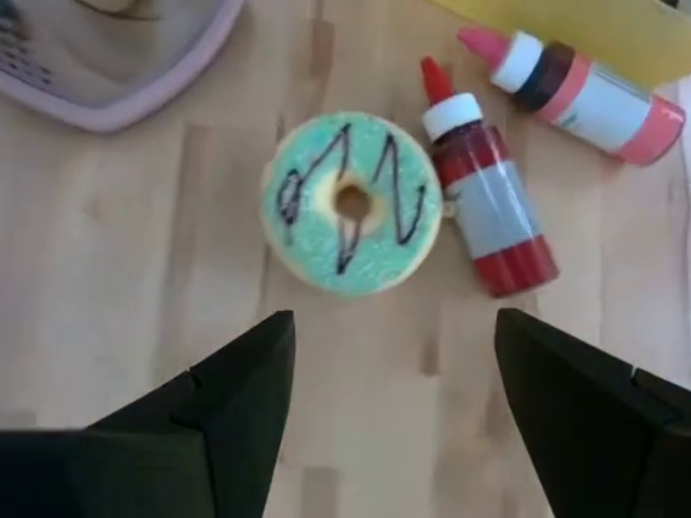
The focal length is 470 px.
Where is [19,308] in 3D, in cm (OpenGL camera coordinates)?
(-14.1, -2.2, -20.7)

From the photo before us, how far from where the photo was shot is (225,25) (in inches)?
8.78

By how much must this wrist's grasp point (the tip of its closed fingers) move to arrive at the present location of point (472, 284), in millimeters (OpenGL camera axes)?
(50, 5, -127)

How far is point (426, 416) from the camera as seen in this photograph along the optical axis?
8.86 inches

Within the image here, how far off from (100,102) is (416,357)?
0.182 metres

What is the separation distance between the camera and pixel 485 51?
23.0 centimetres

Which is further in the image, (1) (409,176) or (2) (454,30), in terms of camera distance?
(2) (454,30)

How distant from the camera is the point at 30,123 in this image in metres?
0.216

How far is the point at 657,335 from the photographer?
247mm

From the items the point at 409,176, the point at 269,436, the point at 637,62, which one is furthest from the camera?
the point at 637,62

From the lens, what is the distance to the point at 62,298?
0.209 m

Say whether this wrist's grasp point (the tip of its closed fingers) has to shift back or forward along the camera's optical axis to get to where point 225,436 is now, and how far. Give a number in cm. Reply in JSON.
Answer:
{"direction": "back", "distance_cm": 4.4}

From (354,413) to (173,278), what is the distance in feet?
0.343

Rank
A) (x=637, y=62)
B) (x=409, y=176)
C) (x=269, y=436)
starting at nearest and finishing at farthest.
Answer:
(x=269, y=436) < (x=409, y=176) < (x=637, y=62)

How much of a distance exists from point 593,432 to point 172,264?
0.190m

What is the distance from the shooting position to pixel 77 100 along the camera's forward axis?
19.7cm

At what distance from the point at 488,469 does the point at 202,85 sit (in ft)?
0.766

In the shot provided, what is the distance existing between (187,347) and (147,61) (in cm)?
13.3

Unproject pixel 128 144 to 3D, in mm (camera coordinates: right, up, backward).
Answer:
(-101, 54, -221)

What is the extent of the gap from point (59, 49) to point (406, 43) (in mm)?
164

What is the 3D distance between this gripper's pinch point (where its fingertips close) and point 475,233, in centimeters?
11.7

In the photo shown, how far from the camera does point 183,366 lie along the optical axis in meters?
0.213

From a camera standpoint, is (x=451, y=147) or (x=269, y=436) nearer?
(x=269, y=436)

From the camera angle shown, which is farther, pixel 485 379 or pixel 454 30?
pixel 454 30

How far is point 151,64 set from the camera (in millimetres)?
217

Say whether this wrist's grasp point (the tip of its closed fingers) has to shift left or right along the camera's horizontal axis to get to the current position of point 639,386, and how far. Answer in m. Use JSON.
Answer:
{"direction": "right", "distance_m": 0.029}

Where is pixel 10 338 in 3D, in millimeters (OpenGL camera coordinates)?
(-143, -34, -205)
